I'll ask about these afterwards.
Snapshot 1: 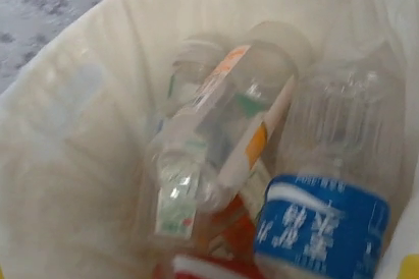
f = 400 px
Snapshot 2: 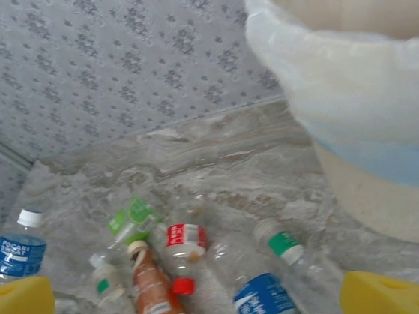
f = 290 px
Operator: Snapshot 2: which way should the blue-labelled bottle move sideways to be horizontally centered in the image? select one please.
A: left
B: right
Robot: B
